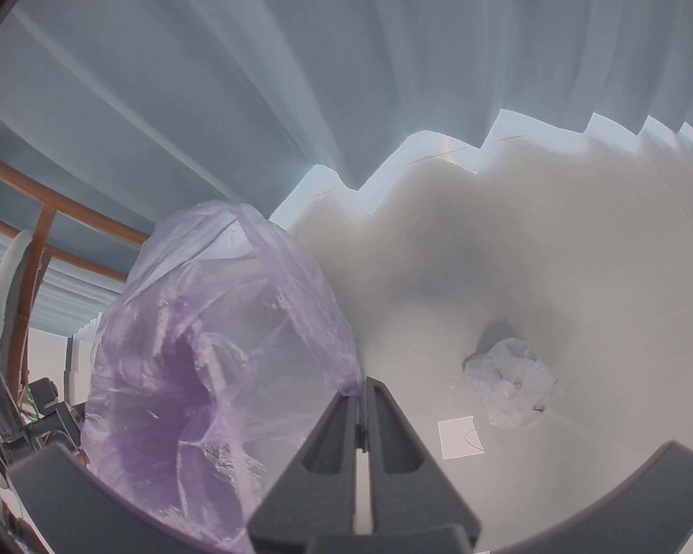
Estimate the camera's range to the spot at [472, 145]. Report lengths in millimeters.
315 millimetres.
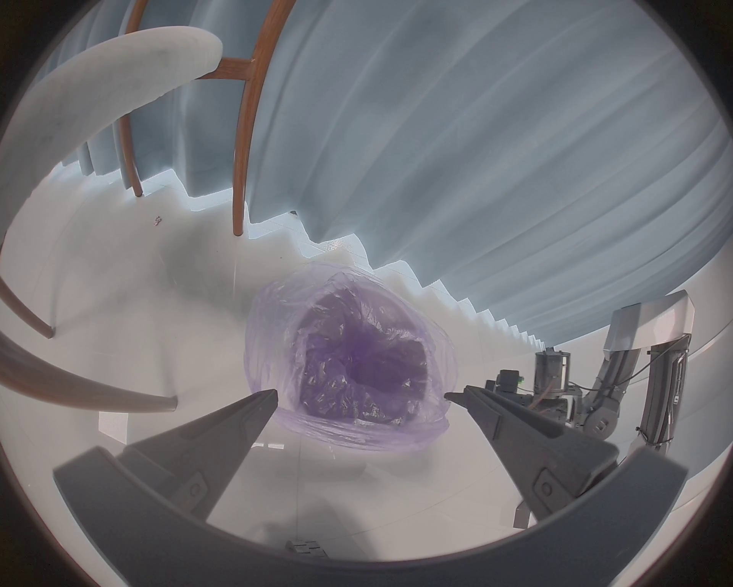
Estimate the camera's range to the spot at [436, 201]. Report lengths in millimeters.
463 millimetres.
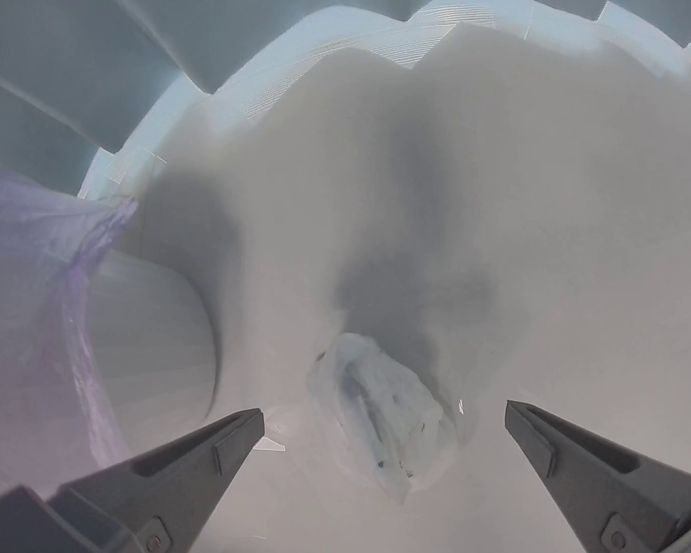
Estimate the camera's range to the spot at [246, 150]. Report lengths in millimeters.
266 millimetres.
